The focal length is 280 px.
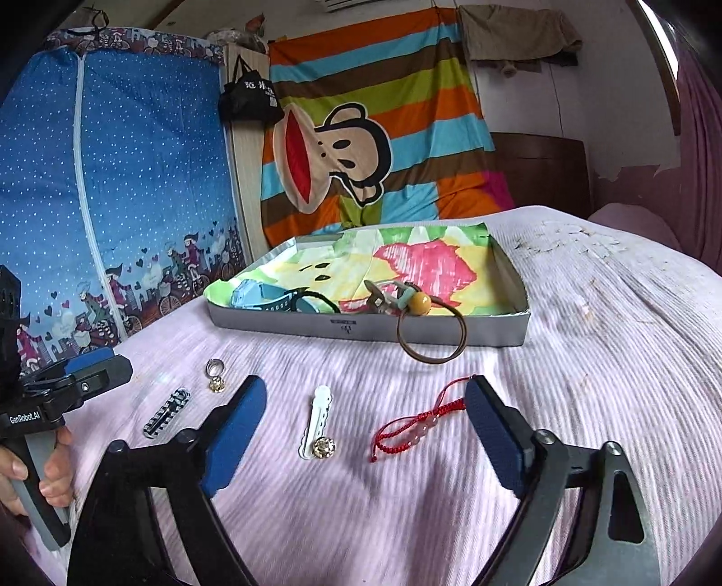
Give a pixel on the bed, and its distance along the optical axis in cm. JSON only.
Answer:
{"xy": [587, 361], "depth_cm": 15.2}

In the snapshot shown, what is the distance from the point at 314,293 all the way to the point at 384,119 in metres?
1.469

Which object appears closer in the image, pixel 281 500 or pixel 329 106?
pixel 281 500

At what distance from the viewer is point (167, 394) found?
19.7 cm

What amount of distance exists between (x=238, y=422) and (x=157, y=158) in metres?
1.092

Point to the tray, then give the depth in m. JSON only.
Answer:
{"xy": [370, 328], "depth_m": 0.237}

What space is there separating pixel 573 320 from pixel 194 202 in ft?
3.916

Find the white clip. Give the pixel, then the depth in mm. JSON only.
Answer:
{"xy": [316, 422], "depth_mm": 178}

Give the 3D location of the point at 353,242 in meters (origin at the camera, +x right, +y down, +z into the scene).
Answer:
(-0.016, -0.102, 0.455)

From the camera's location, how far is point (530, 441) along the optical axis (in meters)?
0.065

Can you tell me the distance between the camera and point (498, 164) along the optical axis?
4.159 feet

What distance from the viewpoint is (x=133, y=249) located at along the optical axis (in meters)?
0.667

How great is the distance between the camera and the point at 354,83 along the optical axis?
4.152 ft

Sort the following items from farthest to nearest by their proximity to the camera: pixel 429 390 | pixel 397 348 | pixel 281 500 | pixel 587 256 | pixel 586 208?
pixel 586 208 → pixel 587 256 → pixel 397 348 → pixel 429 390 → pixel 281 500

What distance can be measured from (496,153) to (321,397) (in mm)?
1615

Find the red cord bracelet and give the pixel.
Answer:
[418, 424]

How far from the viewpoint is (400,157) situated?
4.356 ft

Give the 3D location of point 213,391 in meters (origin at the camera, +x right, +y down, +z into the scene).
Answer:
(-0.129, 0.075, 0.207)

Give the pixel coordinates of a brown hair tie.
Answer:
(431, 336)

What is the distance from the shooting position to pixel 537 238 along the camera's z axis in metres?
0.360

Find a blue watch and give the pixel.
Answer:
(266, 298)

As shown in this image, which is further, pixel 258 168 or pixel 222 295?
pixel 258 168

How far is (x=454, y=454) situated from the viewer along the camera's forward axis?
0.133 meters
